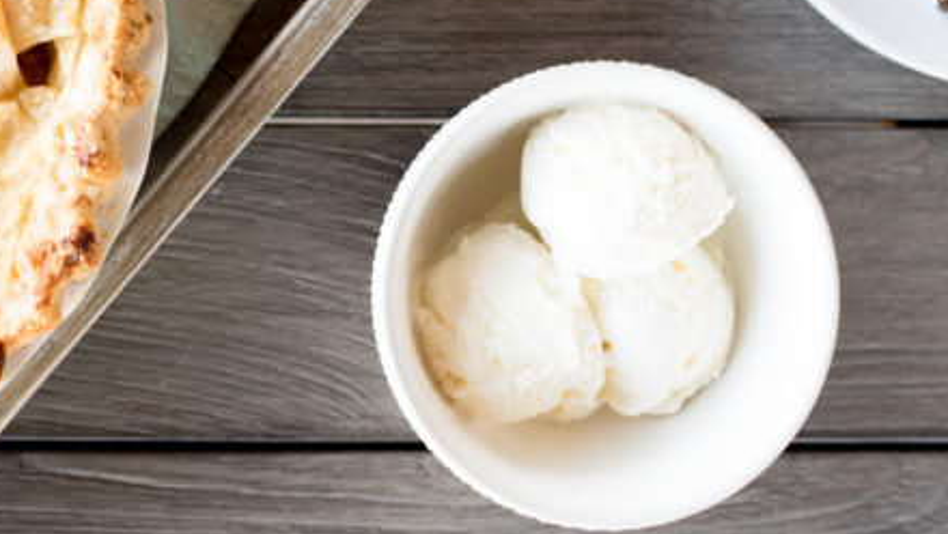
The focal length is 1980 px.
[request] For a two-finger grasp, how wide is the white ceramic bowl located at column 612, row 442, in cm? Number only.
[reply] 12.8
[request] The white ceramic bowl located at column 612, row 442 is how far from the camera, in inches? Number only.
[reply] 22.1
